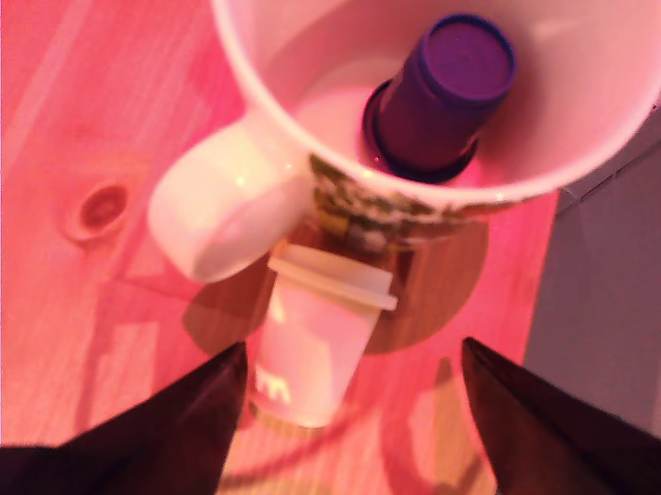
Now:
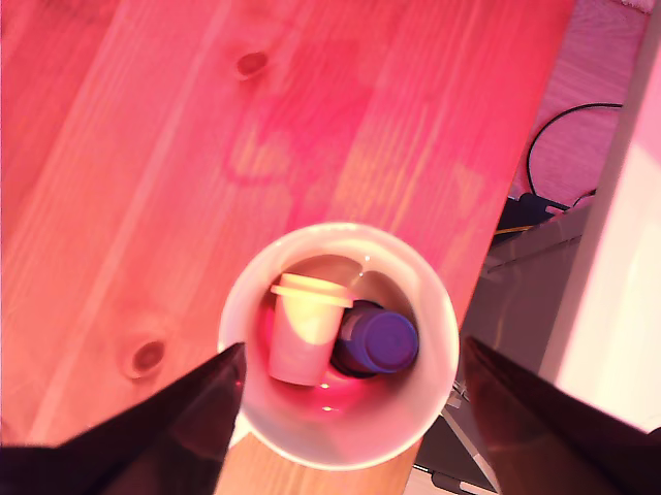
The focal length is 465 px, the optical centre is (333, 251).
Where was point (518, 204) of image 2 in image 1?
hidden
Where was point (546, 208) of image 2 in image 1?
hidden
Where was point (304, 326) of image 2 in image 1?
moved
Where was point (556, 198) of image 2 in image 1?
hidden
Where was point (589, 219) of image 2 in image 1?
out of view
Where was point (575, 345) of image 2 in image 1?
out of view
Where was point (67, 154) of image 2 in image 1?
out of view
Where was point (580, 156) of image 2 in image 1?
hidden
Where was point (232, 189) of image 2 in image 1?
out of view
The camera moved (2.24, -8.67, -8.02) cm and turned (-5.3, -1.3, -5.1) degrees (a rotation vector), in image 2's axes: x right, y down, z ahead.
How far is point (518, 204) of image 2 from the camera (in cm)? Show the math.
Same point in image 1: hidden, so can't triangulate
Depth ≈ 85.6 cm
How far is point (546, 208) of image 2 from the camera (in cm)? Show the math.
Same point in image 1: hidden, so can't triangulate
Depth ≈ 89.1 cm
